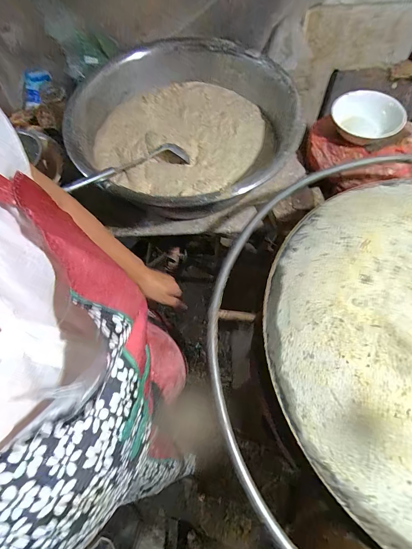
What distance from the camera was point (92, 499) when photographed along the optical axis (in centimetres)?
19.9

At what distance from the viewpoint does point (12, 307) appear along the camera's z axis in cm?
18.9

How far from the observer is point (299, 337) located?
468 mm

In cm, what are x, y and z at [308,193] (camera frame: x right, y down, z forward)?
(27.2, -21.4, 78.1)

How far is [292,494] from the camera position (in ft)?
2.879

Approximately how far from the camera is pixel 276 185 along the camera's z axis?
0.867 metres

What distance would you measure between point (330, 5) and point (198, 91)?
45.1cm

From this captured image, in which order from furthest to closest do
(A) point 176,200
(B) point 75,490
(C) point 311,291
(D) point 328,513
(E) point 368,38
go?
(E) point 368,38, (D) point 328,513, (A) point 176,200, (C) point 311,291, (B) point 75,490

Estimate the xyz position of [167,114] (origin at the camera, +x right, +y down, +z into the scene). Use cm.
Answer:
(-11.5, -48.6, 88.8)

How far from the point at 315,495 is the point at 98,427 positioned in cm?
92.9

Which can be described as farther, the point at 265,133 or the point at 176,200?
the point at 265,133

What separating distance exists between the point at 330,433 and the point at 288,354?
4.63 inches

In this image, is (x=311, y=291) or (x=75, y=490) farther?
(x=311, y=291)

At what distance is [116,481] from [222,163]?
76.7cm

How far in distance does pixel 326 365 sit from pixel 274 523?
0.733 ft

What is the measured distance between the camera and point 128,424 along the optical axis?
228mm

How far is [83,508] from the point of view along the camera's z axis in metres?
0.193

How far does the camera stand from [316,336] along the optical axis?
18.39 inches

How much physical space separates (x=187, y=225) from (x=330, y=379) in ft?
1.753

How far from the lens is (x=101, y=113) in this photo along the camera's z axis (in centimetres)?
84.3

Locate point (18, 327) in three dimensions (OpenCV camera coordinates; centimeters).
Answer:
(-12.3, 3.5, 19.2)

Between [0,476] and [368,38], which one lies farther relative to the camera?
[368,38]

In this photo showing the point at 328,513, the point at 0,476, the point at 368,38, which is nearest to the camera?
the point at 0,476
